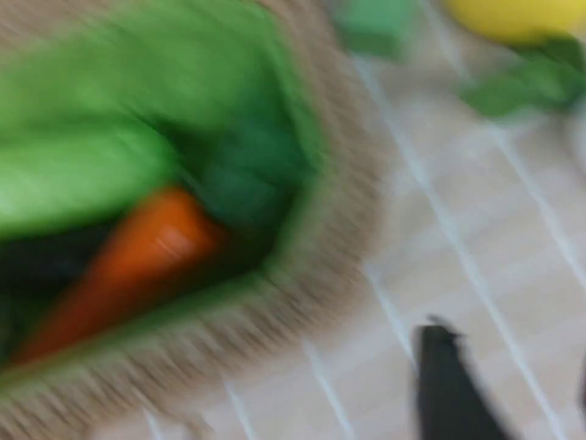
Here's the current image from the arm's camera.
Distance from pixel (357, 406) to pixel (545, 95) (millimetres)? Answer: 191 mm
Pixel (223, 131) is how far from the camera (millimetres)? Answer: 279 mm
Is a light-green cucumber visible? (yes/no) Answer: Yes
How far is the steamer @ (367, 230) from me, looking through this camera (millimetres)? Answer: I can't tell, because I don't see any steamer.
